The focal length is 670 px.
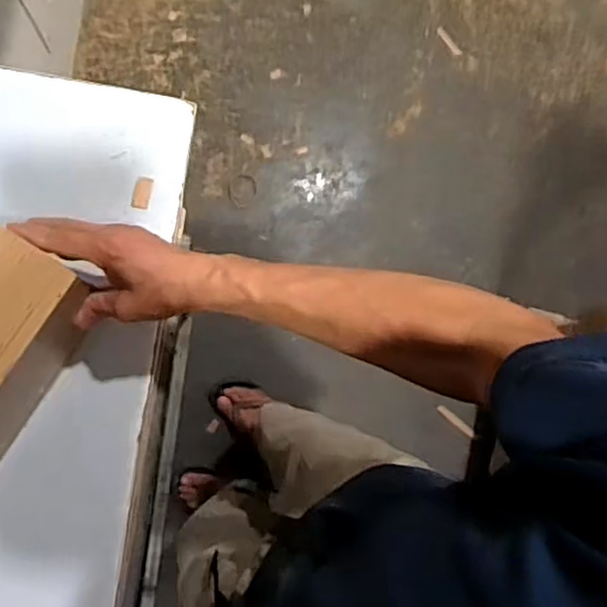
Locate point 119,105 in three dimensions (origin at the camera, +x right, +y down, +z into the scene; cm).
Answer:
(-18.1, -19.4, 65.4)

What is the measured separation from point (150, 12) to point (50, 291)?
1321 millimetres

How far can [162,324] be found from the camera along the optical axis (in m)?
0.65

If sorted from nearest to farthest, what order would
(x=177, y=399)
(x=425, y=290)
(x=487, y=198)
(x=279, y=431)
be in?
1. (x=425, y=290)
2. (x=279, y=431)
3. (x=177, y=399)
4. (x=487, y=198)

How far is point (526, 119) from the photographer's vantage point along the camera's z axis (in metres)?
1.68

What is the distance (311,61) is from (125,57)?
446 millimetres

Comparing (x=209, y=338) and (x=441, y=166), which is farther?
(x=441, y=166)

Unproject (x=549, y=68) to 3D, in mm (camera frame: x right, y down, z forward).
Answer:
(656, -627, 1771)

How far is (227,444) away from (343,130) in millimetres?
806

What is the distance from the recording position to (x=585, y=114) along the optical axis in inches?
69.28

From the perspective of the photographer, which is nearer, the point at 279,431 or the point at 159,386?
the point at 159,386

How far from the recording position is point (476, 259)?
1.57 meters

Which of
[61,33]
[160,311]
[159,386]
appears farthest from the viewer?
[61,33]

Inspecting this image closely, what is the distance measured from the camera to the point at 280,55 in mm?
1634

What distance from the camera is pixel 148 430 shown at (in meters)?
0.64

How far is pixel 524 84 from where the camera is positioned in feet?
5.55

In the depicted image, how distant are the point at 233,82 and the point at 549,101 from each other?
2.730 feet

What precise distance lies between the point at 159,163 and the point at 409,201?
1.05 meters

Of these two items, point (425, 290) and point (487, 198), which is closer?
point (425, 290)

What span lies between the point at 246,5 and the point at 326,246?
0.63 m

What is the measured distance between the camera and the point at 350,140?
1643 millimetres

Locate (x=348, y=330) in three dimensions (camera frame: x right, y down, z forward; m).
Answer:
(0.033, 0.020, 0.488)

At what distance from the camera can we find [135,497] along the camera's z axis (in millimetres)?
629
